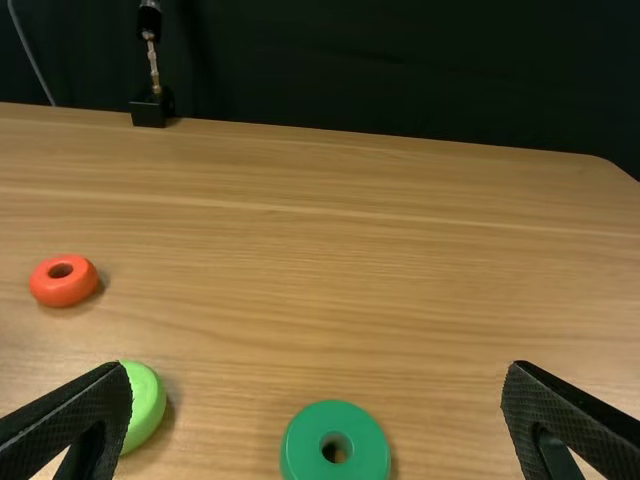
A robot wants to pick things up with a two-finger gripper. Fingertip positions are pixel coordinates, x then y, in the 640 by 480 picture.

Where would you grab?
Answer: [[16, 304], [111, 271]]

